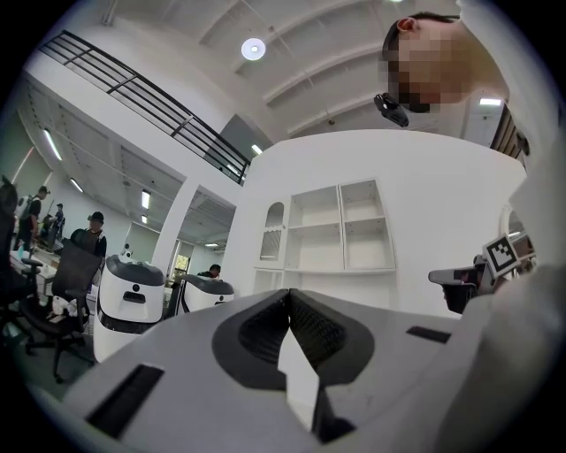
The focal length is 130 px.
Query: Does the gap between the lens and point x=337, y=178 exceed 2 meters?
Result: nope
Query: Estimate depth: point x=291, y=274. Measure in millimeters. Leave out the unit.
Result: 960
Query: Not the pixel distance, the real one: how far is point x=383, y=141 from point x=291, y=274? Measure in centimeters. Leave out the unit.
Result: 166.1
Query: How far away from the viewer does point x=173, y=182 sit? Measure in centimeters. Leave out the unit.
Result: 205.2
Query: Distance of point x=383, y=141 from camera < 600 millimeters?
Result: nope
